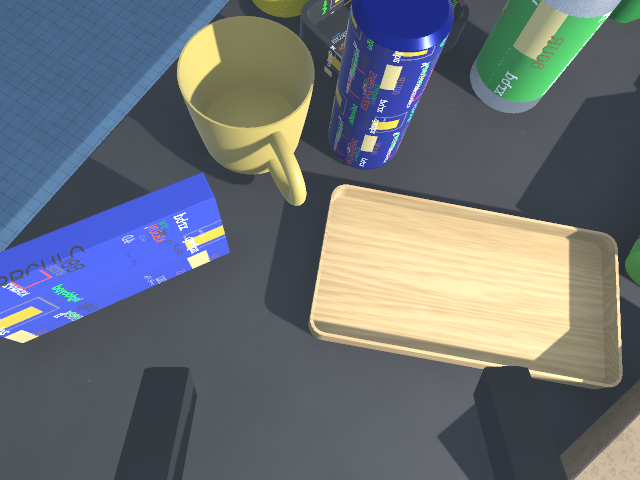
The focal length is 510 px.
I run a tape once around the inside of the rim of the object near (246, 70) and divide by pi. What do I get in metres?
0.081 meters

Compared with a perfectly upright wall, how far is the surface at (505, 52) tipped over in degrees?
0°

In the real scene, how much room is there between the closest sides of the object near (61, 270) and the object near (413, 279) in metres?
0.060 meters

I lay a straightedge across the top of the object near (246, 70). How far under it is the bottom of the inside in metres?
0.064 meters

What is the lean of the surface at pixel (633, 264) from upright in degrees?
0°

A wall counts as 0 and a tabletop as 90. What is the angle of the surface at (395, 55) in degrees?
1°

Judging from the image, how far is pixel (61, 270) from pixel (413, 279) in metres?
0.214 meters

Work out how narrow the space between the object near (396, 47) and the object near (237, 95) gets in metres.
0.015 meters

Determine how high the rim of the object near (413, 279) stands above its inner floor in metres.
0.015 meters

